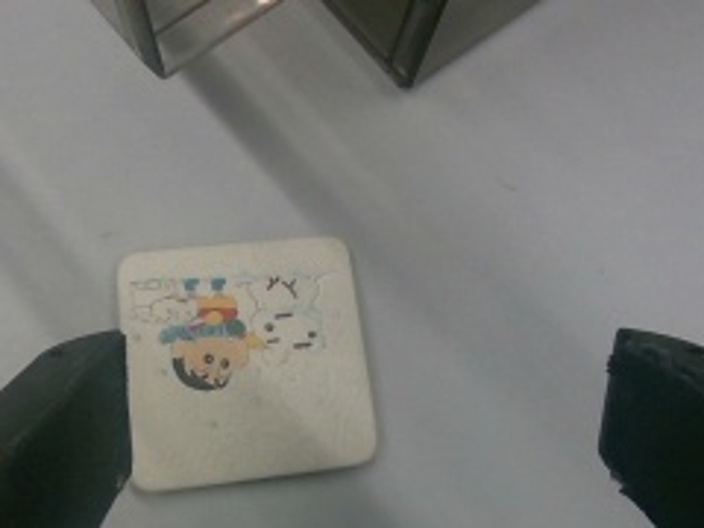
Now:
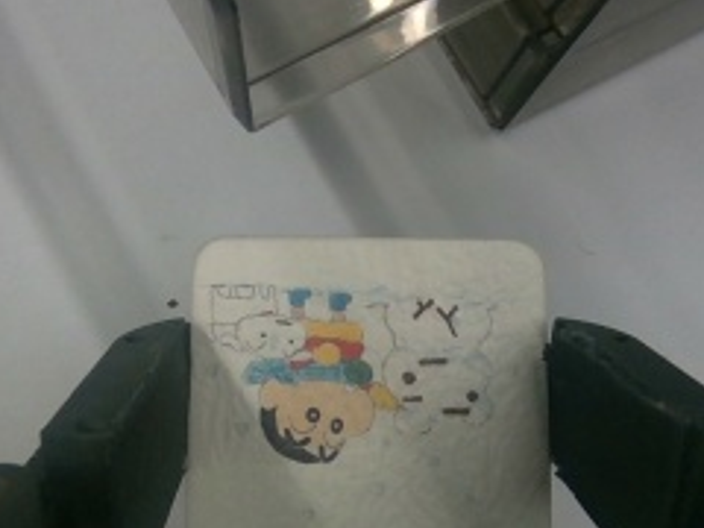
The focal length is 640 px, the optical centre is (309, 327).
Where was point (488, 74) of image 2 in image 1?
[386, 37]
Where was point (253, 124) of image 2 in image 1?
[164, 71]
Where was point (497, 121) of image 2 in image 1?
[404, 81]
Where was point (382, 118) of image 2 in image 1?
[296, 94]
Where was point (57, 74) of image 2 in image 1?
out of view
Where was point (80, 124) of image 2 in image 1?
[4, 139]
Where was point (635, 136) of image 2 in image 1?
[533, 79]
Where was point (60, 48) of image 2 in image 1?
out of view
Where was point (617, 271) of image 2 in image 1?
[540, 202]
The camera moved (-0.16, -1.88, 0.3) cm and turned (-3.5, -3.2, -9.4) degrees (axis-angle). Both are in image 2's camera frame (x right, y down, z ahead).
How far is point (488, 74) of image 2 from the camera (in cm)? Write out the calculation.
In image 1: (386, 37)
Lens distortion: small
Corrected for the turn = (386, 37) rotated by (3.5, 3.2, 9.4) degrees = (477, 6)
Shift in y = 6 - 74 = -68 px
Pixels from centre = 6 - 327 = -321 px
Depth = (focal length * move down - pixels from centre * move ahead) / shift = (640 * (-1.88) - (-321) * 0.3) / (-68) = (-1203.2 - (-96.3)) / (-68) = -1106.9 / (-68) = 16.3 cm
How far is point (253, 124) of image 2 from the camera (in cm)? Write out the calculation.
In image 1: (164, 71)
Lens distortion: small
Corrected for the turn = (164, 71) rotated by (3.5, 3.2, 9.4) degrees = (245, 9)
Shift in y = 9 - 124 = -115 px
Pixels from centre = 9 - 327 = -318 px
Depth = (focal length * move down - pixels from centre * move ahead) / shift = (640 * (-1.88) - (-318) * 0.3) / (-115) = (-1203.2 - (-95.4)) / (-115) = -1107.8 / (-115) = 9.6 cm
